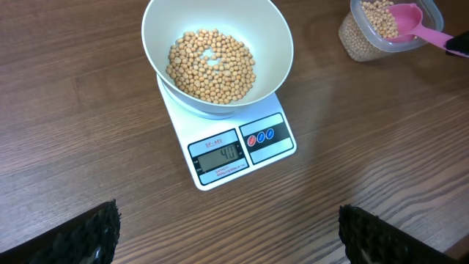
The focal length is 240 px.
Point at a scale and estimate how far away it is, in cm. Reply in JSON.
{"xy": [233, 142], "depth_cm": 31.5}
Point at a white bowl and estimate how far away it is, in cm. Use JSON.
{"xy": [250, 19], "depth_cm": 31.4}
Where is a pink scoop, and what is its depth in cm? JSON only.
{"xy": [407, 14], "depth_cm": 38.3}
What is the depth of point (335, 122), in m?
0.382
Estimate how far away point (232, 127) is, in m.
0.318
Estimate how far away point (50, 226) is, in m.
0.262
